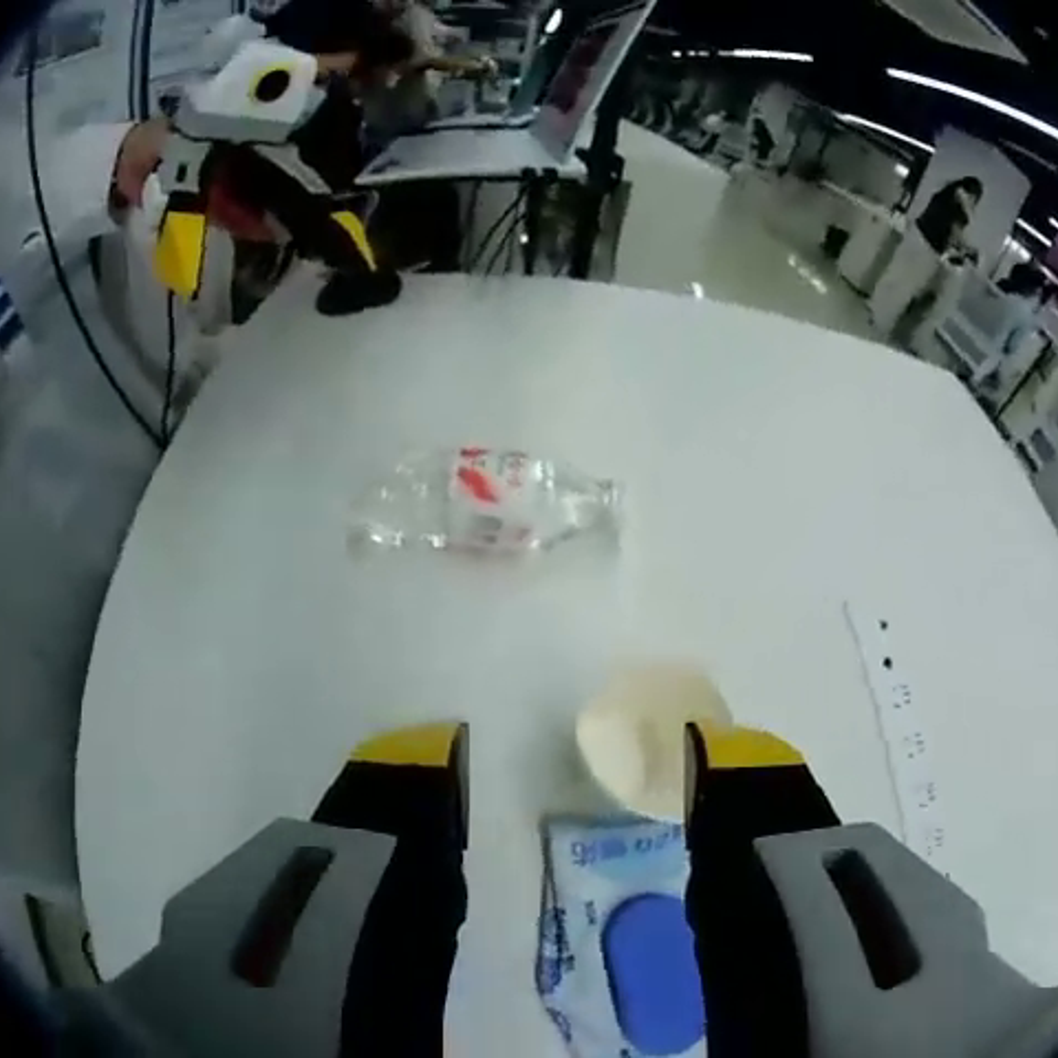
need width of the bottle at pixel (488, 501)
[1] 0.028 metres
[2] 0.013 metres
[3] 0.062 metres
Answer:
3
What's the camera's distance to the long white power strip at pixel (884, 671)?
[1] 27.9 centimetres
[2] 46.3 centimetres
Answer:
1
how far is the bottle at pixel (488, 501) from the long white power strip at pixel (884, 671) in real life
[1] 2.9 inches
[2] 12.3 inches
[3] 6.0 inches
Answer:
2
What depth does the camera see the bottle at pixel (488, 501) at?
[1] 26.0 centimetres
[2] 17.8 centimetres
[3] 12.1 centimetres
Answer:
1
